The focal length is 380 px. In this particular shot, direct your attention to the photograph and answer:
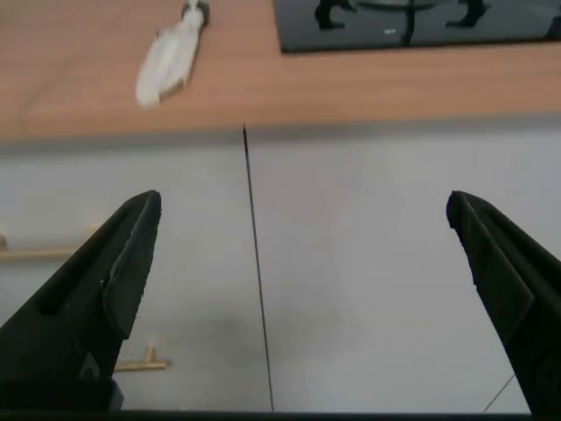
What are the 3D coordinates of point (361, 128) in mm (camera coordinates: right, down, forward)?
(57, -58, 267)

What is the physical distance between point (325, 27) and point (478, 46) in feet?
0.41

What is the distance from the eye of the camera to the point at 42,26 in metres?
0.37

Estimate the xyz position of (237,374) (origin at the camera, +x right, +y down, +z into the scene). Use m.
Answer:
(-0.064, 0.247, 0.568)

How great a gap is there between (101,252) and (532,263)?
0.10 meters

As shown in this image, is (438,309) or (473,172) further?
(438,309)

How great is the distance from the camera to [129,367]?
0.51m

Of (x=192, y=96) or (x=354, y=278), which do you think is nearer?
(x=192, y=96)

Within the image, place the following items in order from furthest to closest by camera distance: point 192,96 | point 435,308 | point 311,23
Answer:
point 435,308
point 311,23
point 192,96

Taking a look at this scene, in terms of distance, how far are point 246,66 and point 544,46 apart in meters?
0.24

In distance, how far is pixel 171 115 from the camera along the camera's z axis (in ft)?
0.80

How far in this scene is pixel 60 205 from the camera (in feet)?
1.01

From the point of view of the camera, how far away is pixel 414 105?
10.02 inches

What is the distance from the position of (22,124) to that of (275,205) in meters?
0.19

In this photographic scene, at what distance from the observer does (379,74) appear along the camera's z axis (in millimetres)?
271

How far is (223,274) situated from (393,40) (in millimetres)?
264

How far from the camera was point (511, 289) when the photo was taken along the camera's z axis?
0.09 meters

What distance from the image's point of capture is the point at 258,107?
0.809ft

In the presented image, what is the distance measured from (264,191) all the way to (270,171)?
0.02 m

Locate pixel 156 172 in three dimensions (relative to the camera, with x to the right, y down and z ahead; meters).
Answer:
(-0.095, -0.029, 0.290)

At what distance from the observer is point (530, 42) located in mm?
311

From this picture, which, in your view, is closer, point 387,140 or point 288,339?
point 387,140

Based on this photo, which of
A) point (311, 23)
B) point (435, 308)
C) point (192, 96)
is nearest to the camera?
point (192, 96)
